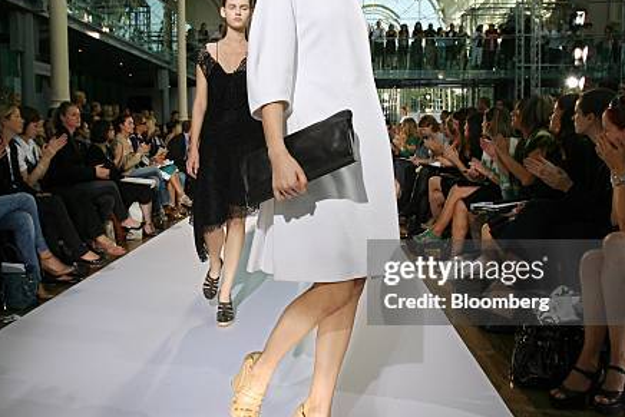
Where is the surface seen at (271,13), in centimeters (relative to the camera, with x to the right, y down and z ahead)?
(-11, -54, 192)

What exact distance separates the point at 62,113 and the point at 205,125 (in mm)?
2551

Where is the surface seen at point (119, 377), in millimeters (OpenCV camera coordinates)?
(-818, 717, 2970)

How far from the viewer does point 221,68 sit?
383 centimetres

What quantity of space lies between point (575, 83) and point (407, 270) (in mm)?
8880

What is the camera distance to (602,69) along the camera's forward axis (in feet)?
42.2

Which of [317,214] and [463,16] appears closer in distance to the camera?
[317,214]

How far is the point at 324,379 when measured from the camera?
6.84 feet

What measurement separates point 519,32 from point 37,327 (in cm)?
1256

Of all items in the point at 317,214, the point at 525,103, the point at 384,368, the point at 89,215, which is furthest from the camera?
the point at 89,215

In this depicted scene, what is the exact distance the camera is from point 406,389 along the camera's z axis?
9.37 ft

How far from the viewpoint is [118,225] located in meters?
6.51

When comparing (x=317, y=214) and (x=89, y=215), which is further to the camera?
(x=89, y=215)

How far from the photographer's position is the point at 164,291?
4708 millimetres

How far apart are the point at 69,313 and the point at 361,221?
270 cm

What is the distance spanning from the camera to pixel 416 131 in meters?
10.8

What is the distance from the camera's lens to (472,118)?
6170 mm

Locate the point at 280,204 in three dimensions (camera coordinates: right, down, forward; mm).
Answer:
(-93, -13, 2001)

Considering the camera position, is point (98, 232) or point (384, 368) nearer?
point (384, 368)

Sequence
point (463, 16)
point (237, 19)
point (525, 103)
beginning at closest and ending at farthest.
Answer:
point (237, 19) < point (525, 103) < point (463, 16)

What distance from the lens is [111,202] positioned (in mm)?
6282

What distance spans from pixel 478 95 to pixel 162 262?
12854 millimetres

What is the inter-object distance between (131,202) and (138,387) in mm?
4689
